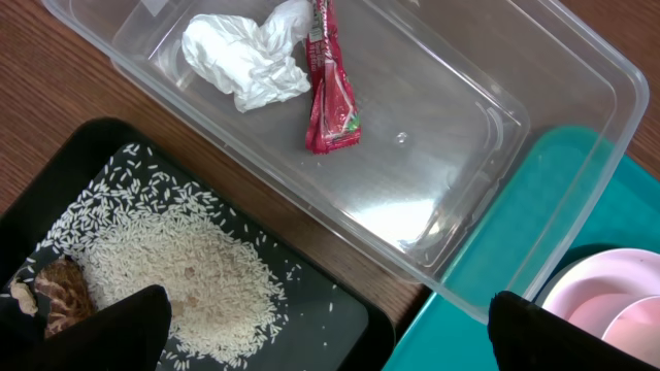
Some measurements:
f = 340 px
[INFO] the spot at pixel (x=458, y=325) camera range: 28.8cm
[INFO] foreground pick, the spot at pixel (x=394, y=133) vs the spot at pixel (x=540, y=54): the spot at pixel (x=540, y=54)
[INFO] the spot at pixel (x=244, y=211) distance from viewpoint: 27.1cm
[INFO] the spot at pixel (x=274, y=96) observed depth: 23.1cm
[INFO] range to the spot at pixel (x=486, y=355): 29.0cm
